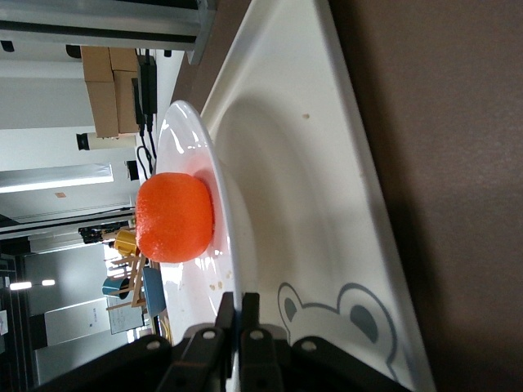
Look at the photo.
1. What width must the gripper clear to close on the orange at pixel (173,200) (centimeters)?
Probably around 5.3 cm.
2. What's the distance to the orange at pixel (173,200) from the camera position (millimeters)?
Depth: 211 mm.
